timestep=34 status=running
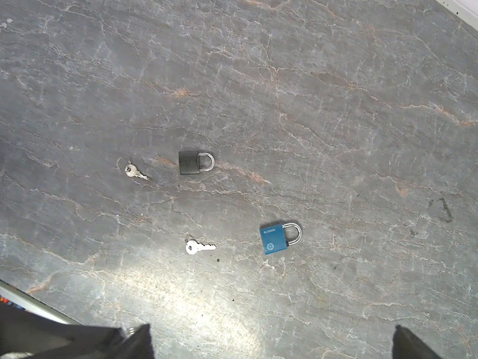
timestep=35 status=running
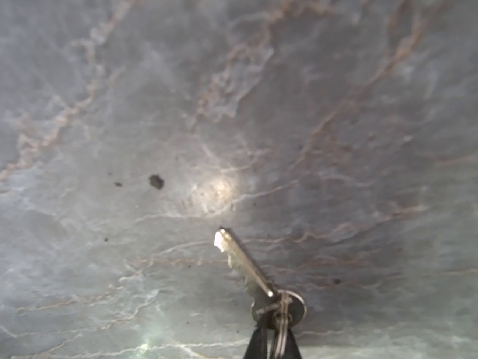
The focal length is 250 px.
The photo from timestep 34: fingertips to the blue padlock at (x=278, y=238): 28 centimetres.
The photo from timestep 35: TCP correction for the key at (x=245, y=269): Left 1 centimetre, up 3 centimetres.
